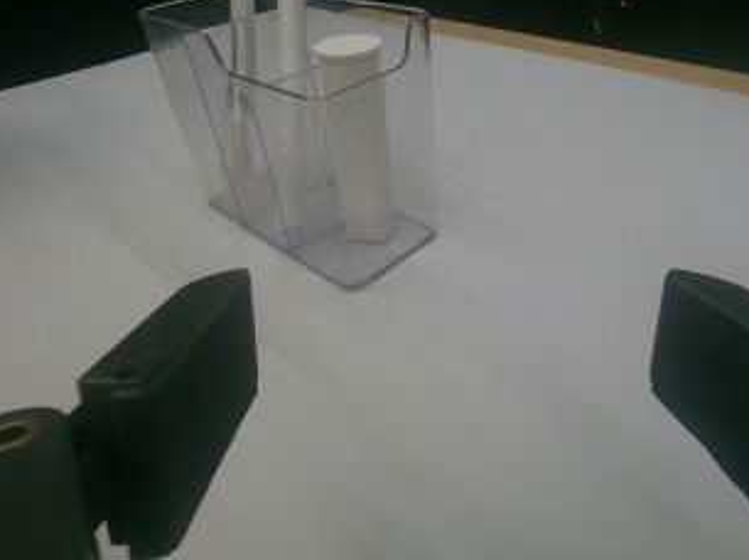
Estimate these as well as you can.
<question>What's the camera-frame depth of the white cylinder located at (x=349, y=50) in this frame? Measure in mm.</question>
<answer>203 millimetres</answer>
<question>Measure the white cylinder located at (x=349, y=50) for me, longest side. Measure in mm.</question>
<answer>83 millimetres</answer>
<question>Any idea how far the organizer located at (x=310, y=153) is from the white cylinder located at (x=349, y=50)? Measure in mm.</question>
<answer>44 millimetres</answer>
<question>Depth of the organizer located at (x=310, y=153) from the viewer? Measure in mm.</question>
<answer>196 millimetres</answer>
